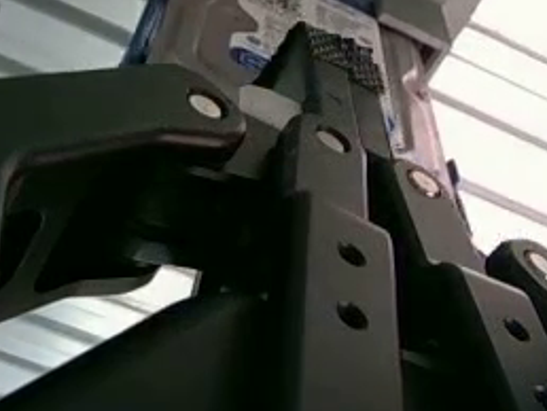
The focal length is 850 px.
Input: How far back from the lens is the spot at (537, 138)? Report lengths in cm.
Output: 41.5
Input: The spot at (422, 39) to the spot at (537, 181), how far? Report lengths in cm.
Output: 13.3
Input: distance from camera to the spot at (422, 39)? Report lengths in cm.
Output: 33.5
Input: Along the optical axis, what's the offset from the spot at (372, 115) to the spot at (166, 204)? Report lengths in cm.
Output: -3.1
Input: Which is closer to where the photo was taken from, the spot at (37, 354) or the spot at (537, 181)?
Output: spot at (537, 181)
